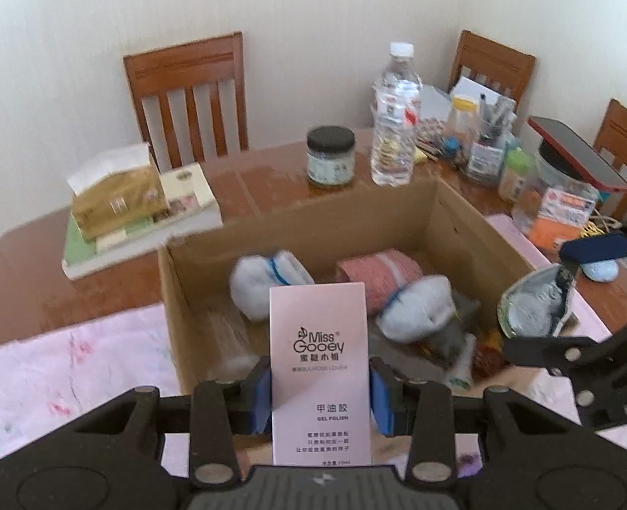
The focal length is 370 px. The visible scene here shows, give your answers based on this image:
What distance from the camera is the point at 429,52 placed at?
4.332ft

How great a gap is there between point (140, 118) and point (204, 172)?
2.154 ft

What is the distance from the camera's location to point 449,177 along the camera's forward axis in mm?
586

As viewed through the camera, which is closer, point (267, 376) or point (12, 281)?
point (267, 376)

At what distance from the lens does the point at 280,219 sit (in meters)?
0.346

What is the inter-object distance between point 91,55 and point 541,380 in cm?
133.9

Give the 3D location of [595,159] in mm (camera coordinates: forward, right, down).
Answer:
(353, 350, -125)

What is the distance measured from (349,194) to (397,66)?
0.757ft

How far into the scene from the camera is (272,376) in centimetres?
13.1

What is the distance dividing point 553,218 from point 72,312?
62.2cm

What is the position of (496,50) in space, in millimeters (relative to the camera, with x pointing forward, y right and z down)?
(1108, 673, -778)

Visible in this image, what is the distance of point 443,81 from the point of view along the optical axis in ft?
4.707

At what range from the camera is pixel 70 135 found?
1.016 meters

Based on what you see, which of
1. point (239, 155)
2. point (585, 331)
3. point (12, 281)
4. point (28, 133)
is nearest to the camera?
point (585, 331)

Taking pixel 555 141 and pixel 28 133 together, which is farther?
pixel 28 133

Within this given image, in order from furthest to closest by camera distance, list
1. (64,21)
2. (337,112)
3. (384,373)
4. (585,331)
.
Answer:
1. (337,112)
2. (64,21)
3. (585,331)
4. (384,373)

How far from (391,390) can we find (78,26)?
1278 millimetres

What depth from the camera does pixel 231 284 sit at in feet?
1.086

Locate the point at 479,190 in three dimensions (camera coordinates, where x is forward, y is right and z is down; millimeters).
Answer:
(561, 273, -109)

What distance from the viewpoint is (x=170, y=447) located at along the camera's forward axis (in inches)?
10.74

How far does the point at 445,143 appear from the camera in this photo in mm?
641

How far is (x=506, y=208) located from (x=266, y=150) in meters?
0.425

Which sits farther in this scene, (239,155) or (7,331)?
(239,155)
